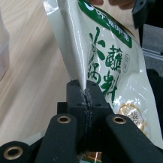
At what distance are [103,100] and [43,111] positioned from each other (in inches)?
4.90

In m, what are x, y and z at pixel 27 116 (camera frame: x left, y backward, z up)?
(0.064, -0.187, -0.041)

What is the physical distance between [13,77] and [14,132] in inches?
3.19

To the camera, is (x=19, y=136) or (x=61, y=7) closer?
(x=61, y=7)

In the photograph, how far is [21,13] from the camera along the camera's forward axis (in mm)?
325

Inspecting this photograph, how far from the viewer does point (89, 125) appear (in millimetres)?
82

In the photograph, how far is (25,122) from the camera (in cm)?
18.1

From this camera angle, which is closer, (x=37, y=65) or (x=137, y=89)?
(x=137, y=89)

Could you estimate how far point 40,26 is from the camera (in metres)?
0.305

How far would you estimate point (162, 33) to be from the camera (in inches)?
66.83

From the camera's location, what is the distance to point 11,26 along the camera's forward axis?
0.952 feet

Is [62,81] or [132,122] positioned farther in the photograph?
[62,81]

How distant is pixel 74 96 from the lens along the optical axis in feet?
0.294

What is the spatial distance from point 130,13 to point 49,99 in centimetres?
31.4

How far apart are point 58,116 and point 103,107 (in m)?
0.023

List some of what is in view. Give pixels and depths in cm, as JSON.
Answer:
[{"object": "pouch", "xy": [107, 57], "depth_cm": 15.0}]

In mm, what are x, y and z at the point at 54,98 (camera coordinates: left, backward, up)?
(35, -209, -22)

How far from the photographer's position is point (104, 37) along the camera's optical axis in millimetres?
150
